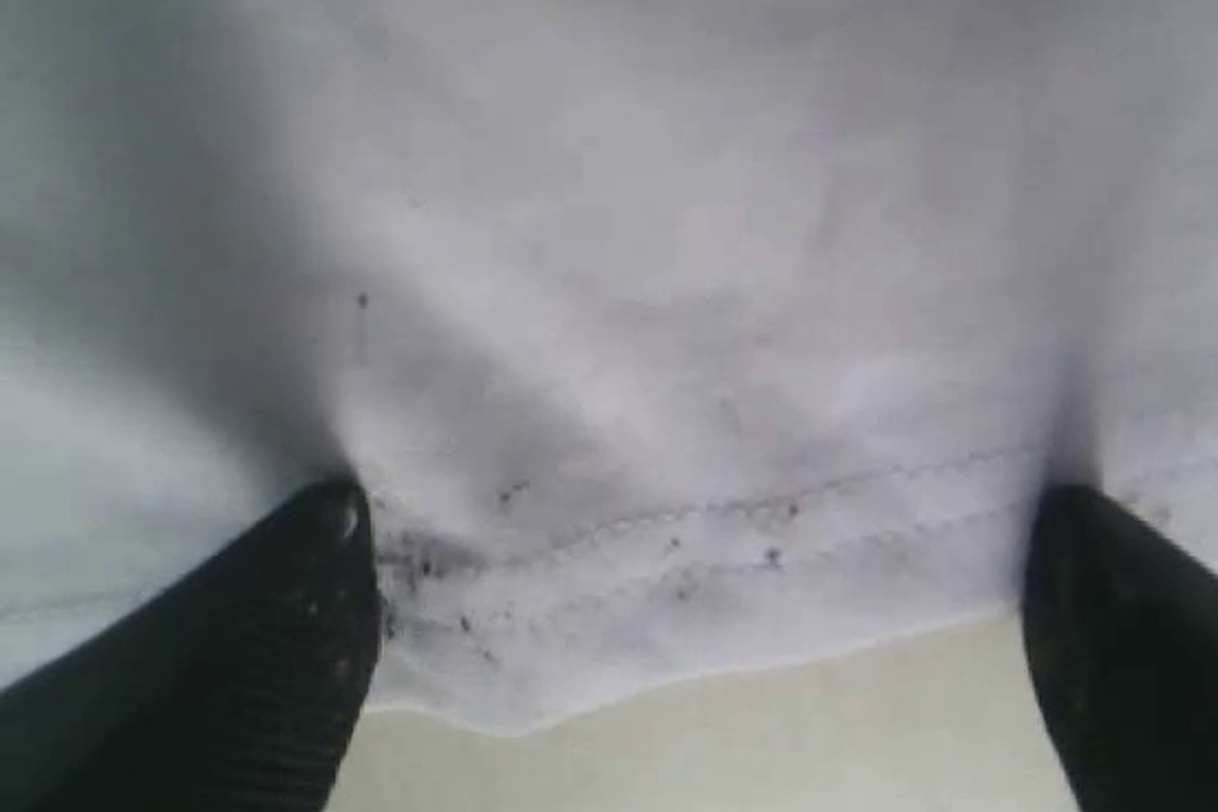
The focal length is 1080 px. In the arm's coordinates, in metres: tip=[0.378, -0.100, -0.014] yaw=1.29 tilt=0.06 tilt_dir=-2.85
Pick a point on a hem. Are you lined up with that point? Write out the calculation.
Hem: at (740, 539)
Spot straight below the gripper: (698, 552)
Gap right in the picture ≈ 0.005 m
Gap up in the picture ≈ 0.001 m
Picture right, in the arm's axes = (cos(yaw), sin(yaw)) = (cos(1.29), sin(1.29)) = (0.277, 0.961)
Picture up, in the arm's axes = (-sin(yaw), cos(yaw)) = (-0.961, 0.277)
Move = gap right * picture right + gap up * picture up = 0.005 * (0.277, 0.961) + 0.001 * (-0.961, 0.277) = (0.000, 0.005) m
New position = tip + move = (0.378, -0.100) + (0.000, 0.005) = (0.378, -0.095) m
Distance to move = sqrt(0.000^2 + 0.005^2) = 0.005 m
Lined up (within 0.02 m)? 0.005 < 0.02, so yes
